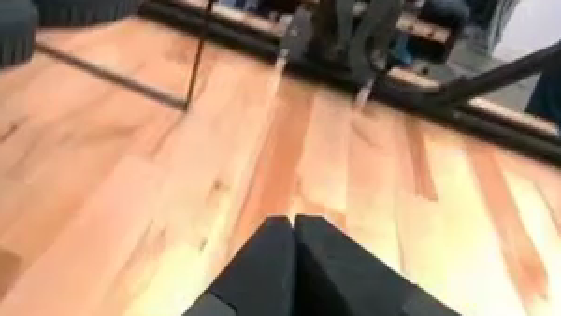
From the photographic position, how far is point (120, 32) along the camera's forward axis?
0.678 meters

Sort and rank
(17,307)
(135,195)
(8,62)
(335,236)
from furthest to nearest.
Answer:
(135,195) → (17,307) → (8,62) → (335,236)

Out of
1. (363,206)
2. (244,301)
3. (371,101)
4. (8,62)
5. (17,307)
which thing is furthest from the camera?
(371,101)

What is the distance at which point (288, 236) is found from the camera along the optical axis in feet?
0.305

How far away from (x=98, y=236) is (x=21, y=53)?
0.756ft

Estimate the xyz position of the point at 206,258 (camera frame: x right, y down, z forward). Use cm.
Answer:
(-4.7, 6.4, 38.4)

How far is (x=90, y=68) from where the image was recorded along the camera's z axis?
0.571m

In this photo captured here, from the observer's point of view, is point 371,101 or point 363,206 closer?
point 363,206

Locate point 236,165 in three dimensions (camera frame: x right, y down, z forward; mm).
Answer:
(-37, 6, 502)

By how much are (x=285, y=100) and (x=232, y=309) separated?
23.69 inches

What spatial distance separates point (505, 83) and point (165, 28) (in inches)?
16.32

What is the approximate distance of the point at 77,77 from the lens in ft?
1.771

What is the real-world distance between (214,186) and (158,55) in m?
0.248

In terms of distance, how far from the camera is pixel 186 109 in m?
0.559

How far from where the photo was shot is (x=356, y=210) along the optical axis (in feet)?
1.653

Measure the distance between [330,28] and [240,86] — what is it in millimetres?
135

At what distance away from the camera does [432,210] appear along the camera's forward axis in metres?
0.552

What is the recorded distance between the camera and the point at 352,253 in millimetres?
87

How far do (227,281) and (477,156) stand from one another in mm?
676

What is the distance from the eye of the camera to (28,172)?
15.52 inches

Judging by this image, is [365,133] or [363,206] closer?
[363,206]

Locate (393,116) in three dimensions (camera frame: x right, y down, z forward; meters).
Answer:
(0.134, -0.050, 0.733)

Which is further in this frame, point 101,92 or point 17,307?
point 101,92
